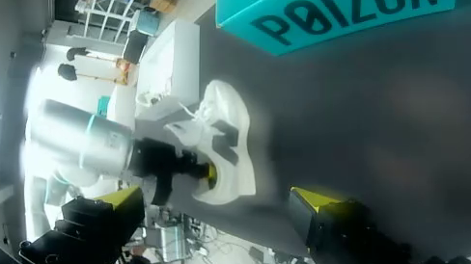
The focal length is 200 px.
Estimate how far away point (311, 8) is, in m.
0.237
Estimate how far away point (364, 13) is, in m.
0.217
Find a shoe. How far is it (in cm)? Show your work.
Position in the image: (217, 129)
Edges: (200, 104), (238, 196)
Size in pixels = √((238 − 200)² + (196 − 104)²) = 100 px
Actual size ≈ 22.0 cm
Distance from the camera = focal length × actual size / size in pixels = 200 × 22.0 / 100 = 44.0 cm
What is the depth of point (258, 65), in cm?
45.1
